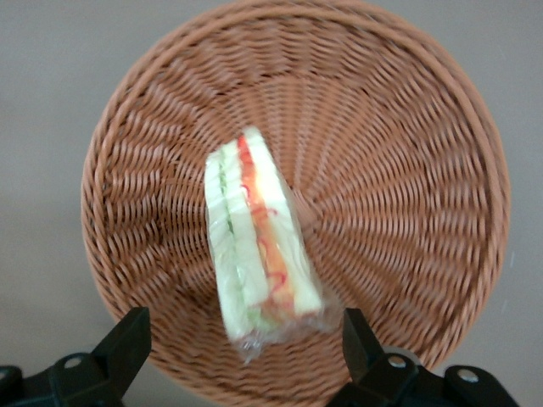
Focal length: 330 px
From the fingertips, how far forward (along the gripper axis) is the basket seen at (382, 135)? 0.112m.
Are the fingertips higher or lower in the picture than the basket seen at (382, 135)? Lower.
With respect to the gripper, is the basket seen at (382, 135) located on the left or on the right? Right.
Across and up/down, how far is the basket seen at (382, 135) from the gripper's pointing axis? Right 0.098m, up 0.092m.
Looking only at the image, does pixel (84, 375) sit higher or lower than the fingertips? Lower.
